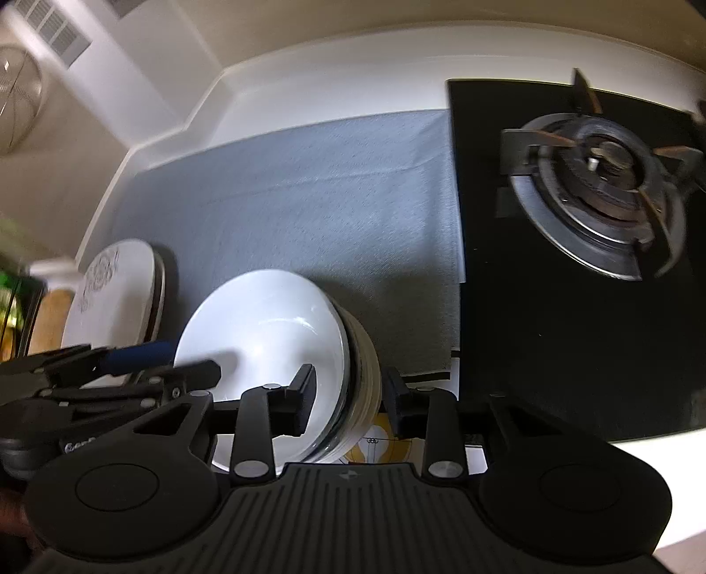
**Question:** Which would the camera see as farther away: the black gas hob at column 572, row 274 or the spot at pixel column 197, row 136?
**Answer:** I'd go with the spot at pixel column 197, row 136.

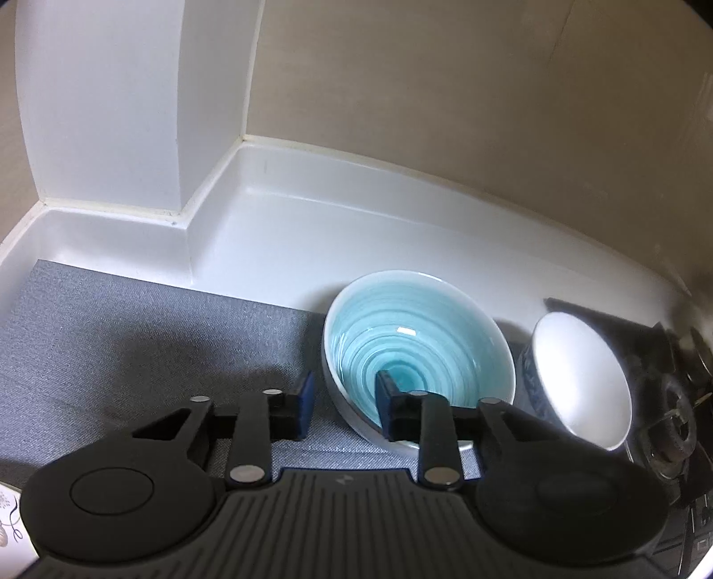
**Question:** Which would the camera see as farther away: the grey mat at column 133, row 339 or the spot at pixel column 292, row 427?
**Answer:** I'd go with the grey mat at column 133, row 339.

